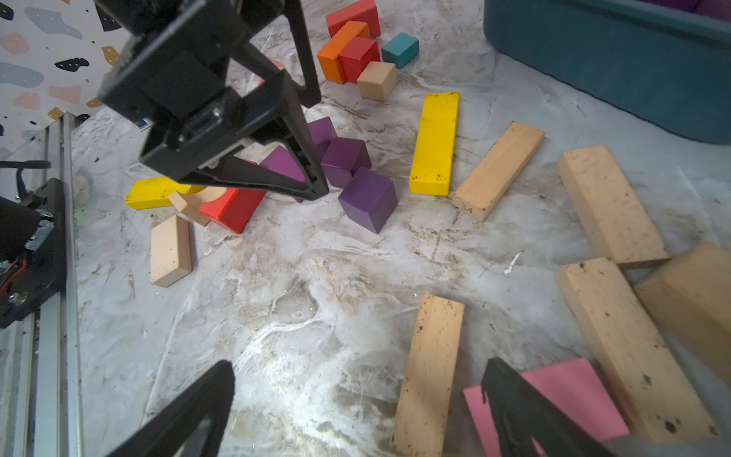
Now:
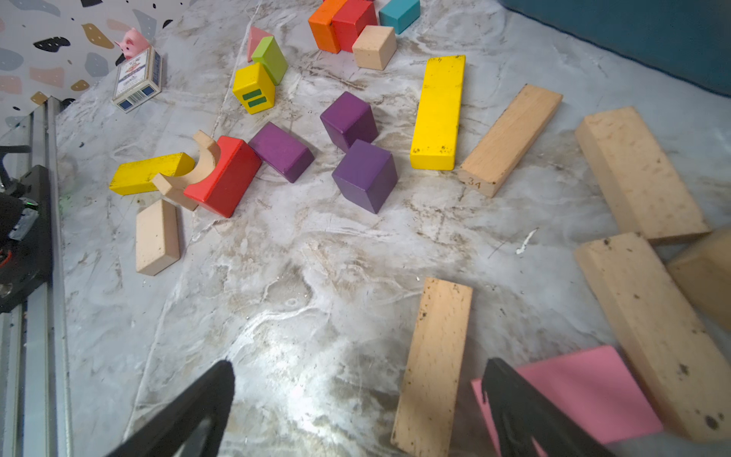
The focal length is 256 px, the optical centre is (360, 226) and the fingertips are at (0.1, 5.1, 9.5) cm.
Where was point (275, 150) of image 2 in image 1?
[284, 172]
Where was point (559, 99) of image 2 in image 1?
[542, 136]
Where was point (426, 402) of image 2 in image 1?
[422, 408]
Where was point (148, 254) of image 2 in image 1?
[162, 267]
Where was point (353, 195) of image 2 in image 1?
[357, 216]
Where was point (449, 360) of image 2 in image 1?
[442, 369]
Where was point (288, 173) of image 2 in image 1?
[296, 193]
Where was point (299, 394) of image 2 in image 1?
[304, 402]
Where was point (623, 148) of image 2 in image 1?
[596, 181]
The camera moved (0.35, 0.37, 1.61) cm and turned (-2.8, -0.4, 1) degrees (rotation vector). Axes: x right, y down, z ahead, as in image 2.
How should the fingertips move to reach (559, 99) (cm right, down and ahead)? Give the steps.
Match in image 1: (542, 136)
Lens distortion: small, but non-square pixels can throw off triangulation
Estimated depth ≈ 16.0 cm
Right of the camera ≈ 12.5 cm
Down from the camera ≈ -7.4 cm
Offset = (right, down, depth) - fingertips = (12.5, -7.4, 16.0) - (0.1, 5.1, 9.5) = (12.4, -12.5, 6.5) cm
Would closing now pinch that exact spot? no
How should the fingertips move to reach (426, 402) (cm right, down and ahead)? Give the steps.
Match in image 1: (422, 408)
Lens distortion: small, but non-square pixels can throw off triangulation
Estimated depth ≈ 11.8 cm
Right of the camera ≈ 3.0 cm
Down from the camera ≈ 7.6 cm
Offset = (right, down, depth) - fingertips = (3.0, 7.6, 11.8) - (0.1, 5.1, 9.5) = (2.9, 2.5, 2.3) cm
Would closing now pinch that exact spot? no
